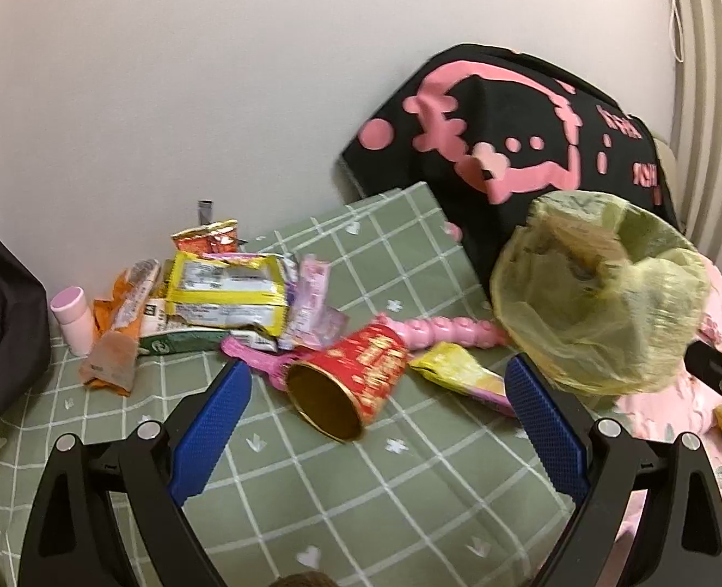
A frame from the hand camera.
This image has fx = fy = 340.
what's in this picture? a gripper with blue pads reaches over a green checked cloth holding a red paper cup on its side, snack packets and pink plastic pieces, with a yellowish bag-lined bin and a black and pink bag behind.
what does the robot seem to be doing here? it looks like it's tidying up the clutter, maybe putting trash in the bin.
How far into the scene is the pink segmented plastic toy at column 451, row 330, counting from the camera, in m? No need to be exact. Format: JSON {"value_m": 0.32}
